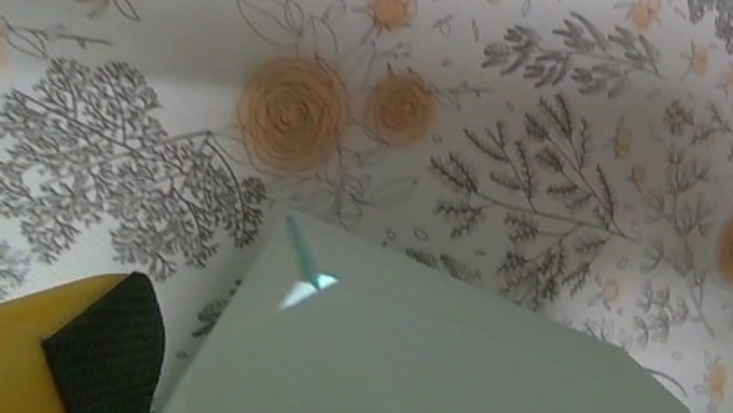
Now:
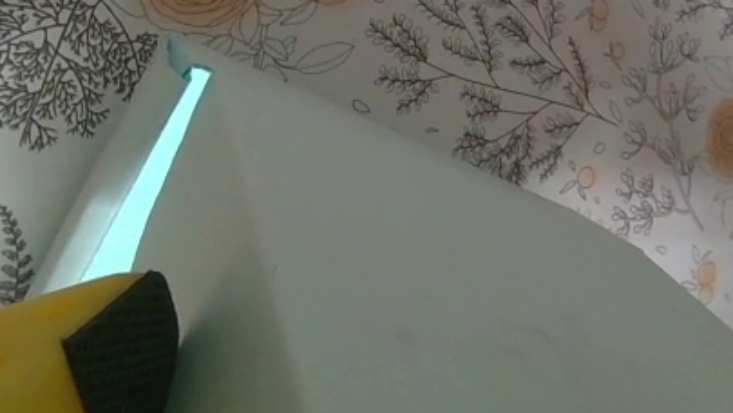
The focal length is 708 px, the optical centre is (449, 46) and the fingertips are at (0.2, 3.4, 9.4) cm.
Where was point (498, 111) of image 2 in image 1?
[536, 233]
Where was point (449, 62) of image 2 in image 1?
[495, 192]
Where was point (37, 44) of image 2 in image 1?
[165, 190]
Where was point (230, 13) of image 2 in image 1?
[318, 157]
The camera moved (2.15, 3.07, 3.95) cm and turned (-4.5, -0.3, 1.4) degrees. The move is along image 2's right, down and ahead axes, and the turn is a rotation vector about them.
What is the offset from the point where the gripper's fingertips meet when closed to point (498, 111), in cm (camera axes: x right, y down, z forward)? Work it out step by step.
Match in image 1: (536, 233)
Lens distortion: small
With the camera's turn undone = (536, 233) rotated by (4.5, 0.3, -1.4) degrees = (542, 173)
Shift in y = 173 - 111 = 62 px
Pixels from centre = 173 - 46 = 127 px
Depth = (focal length × move down - pixels from centre × move ahead) / shift = (708 × 3.07 - 127 × 3.95) / 62 = (2173.56 - 501.65) / 62 = 1671.91 / 62 = 27.0 cm
Right of the camera = (x - centre x) × depth / focal length = (498 - 449) × 27.0 / 708 = 1.9 cm
Down from the camera = (y - centre y) × depth / focal length = (111 - 46) × 27.0 / 708 = 2.5 cm
Offset = (right, down, depth) - fingertips = (1.9, 2.5, 27.0) - (0.2, 3.4, 9.4) = (1.7, -0.9, 17.6) cm
Between the fingers? no
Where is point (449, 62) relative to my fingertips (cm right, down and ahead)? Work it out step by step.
Match in image 1: (495, 192)
Lens distortion: small
With the camera's turn undone = (495, 192) rotated by (4.5, 0.3, -1.4) degrees = (501, 134)
Shift in y = 134 - 62 = 72 px
Pixels from centre = 134 - 46 = 88 px
Depth = (focal length × move down - pixels from centre × move ahead) / shift = (708 × 3.07 - 88 × 3.95) / 72 = (2173.56 - 347.6) / 72 = 1825.96 / 72 = 25.4 cm
Right of the camera = (x - centre x) × depth / focal length = (449 - 449) × 25.4 / 708 = 0.0 cm
Down from the camera = (y - centre y) × depth / focal length = (62 - 46) × 25.4 / 708 = 0.6 cm
Offset = (right, down, depth) - fingertips = (0.0, 0.6, 25.4) - (0.2, 3.4, 9.4) = (-0.2, -2.8, 16.0) cm
Between the fingers? no
